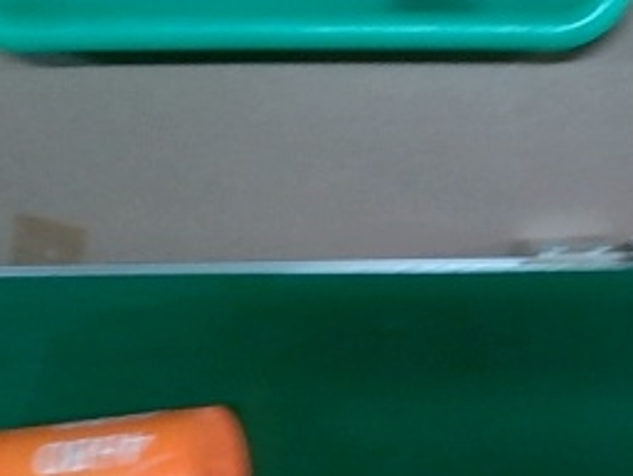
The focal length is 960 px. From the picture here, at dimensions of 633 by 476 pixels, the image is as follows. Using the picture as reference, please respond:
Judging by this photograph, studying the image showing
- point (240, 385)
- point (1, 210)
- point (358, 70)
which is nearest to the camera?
point (240, 385)

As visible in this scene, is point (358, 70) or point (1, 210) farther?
point (1, 210)

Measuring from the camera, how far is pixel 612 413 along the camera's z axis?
301mm

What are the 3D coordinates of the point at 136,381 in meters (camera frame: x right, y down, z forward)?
(-0.059, 0.049, 0.334)

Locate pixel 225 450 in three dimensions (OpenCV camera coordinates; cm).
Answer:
(-2.8, 6.6, 30.0)

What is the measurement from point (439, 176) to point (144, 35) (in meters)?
0.118

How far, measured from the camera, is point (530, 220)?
0.368 meters

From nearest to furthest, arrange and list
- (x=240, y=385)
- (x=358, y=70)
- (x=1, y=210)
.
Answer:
(x=240, y=385) → (x=358, y=70) → (x=1, y=210)

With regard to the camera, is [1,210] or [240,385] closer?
[240,385]

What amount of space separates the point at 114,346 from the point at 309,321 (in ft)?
0.219

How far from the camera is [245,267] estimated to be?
327 millimetres

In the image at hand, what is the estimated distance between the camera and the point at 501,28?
1.116ft

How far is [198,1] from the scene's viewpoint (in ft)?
1.257

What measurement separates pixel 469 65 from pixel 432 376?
0.126m

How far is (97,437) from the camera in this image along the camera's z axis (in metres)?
0.304

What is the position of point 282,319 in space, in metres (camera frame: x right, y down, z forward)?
(-0.011, 0.027, 0.321)

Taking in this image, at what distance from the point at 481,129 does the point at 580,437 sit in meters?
0.128

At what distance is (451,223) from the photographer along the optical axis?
0.375m

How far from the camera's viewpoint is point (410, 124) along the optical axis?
1.231ft

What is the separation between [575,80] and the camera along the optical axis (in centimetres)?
35.9

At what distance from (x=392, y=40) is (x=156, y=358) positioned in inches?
5.44

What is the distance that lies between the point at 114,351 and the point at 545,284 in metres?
0.146
